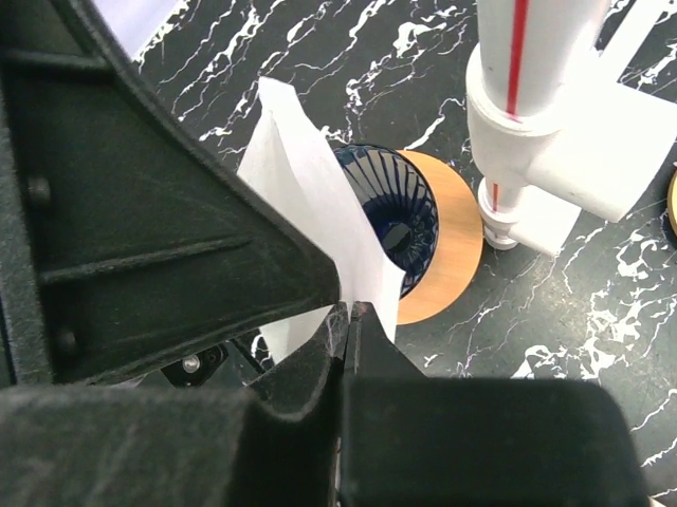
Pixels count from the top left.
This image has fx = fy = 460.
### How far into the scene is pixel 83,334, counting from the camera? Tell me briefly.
100 millimeters or so.

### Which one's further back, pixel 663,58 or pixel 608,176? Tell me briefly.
pixel 663,58

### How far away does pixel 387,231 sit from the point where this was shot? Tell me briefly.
That's 327 millimeters.

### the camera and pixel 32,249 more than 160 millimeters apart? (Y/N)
N

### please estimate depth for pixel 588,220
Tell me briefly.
Around 399 millimeters.

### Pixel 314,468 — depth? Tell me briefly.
Close to 55 millimeters.

